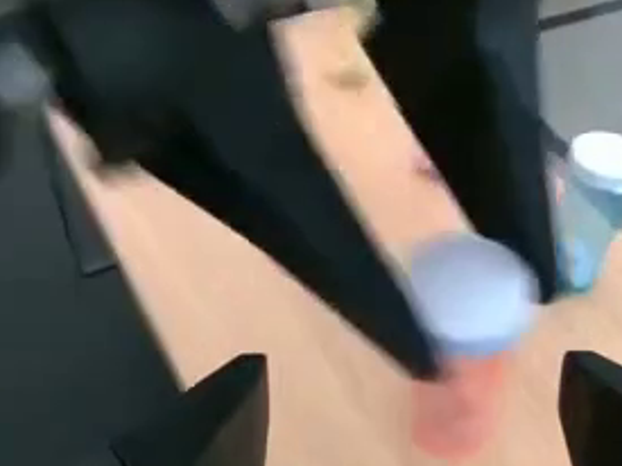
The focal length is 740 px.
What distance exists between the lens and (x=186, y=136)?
0.124 meters

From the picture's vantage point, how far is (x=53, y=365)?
1.421 feet

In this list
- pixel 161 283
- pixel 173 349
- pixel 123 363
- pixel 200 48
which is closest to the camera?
pixel 200 48

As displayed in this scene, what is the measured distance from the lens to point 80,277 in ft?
1.587

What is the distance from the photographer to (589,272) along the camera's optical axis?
279 mm

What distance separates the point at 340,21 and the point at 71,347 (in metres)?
0.253

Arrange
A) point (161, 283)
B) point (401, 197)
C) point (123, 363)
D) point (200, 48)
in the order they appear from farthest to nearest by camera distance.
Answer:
point (123, 363), point (401, 197), point (161, 283), point (200, 48)

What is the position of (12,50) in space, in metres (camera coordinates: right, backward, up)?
(-0.043, -0.109, 0.026)

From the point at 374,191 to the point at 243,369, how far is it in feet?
0.784

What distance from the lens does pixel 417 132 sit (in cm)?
16.7

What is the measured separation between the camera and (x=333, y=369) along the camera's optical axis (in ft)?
0.840

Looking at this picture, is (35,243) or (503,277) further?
(35,243)

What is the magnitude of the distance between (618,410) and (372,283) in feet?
0.187

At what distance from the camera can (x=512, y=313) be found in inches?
5.65

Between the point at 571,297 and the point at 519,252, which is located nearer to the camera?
the point at 519,252

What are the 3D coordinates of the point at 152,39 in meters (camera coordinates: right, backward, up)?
(-0.024, -0.112, 0.029)

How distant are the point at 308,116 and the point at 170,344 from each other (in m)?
0.153

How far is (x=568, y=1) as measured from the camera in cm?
270.4

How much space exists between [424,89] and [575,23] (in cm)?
271.4

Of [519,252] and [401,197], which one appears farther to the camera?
[401,197]

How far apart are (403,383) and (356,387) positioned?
1.7cm

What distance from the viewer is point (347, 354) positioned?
0.859 ft

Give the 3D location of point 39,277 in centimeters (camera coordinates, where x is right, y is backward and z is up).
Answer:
(-17.6, -48.3, -2.9)
